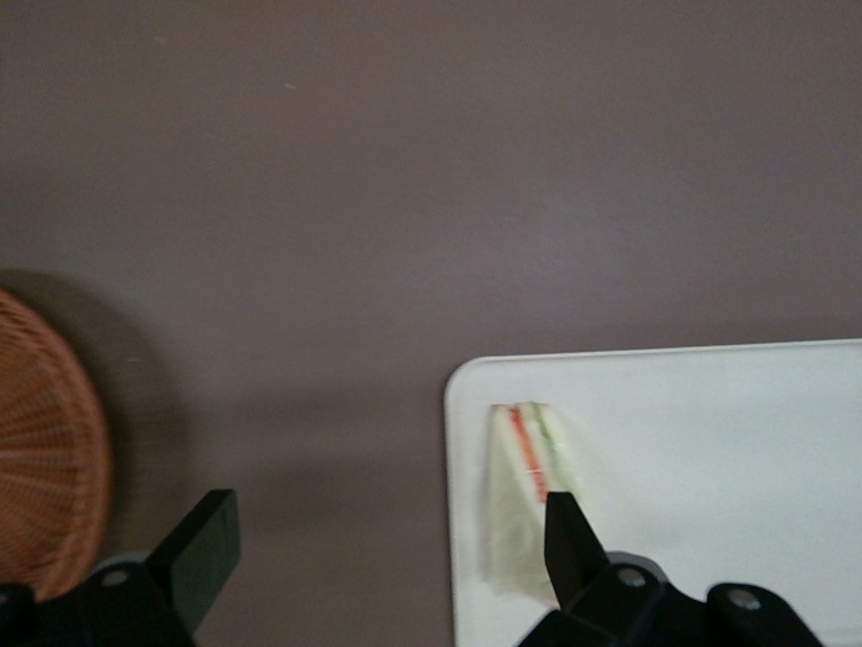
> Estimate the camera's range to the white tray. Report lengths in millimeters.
428mm
